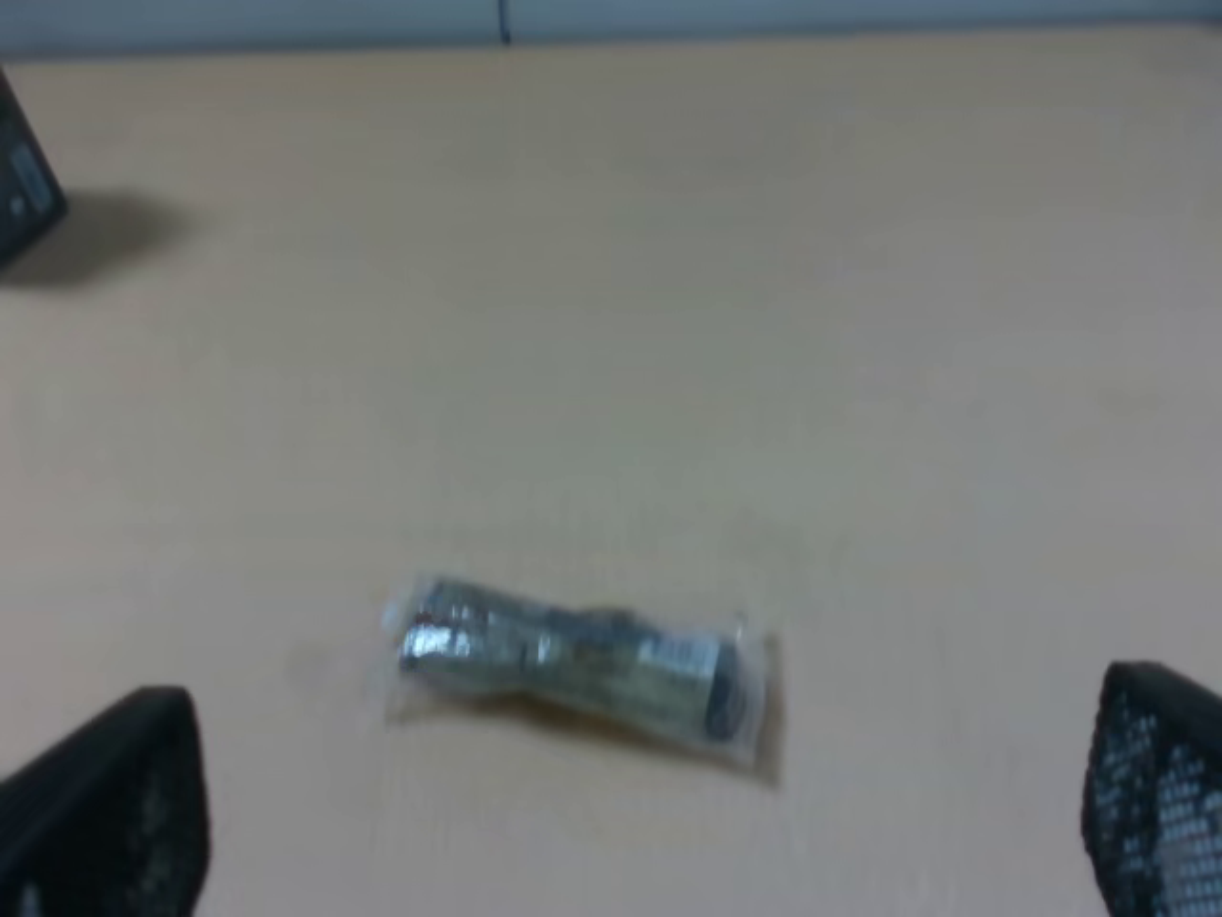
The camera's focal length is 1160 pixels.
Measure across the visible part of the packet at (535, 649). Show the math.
Actual span ≈ 14.1 cm
Edges: (386, 613), (765, 705)
Apparent span = √((765 - 386)² + (705 - 613)²) = 390 px
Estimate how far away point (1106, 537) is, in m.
0.443
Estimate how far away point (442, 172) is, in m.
0.580
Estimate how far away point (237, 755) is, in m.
0.391
